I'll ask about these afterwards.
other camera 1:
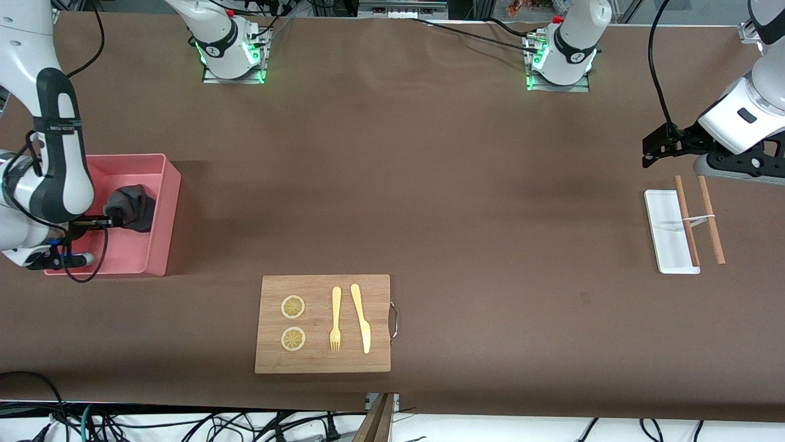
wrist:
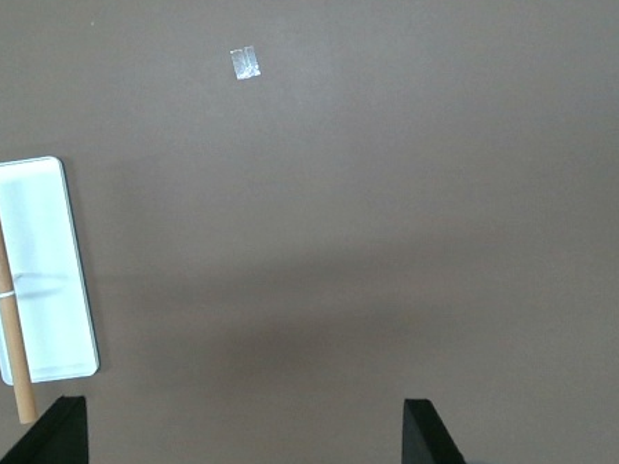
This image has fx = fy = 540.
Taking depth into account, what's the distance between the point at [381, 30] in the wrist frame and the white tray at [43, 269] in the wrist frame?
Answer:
Around 43.1 cm.
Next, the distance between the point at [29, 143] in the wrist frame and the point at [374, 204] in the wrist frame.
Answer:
Around 36.5 cm.
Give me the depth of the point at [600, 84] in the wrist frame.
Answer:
Around 55.1 cm.
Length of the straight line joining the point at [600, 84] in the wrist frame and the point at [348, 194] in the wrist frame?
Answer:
Around 28.0 cm.
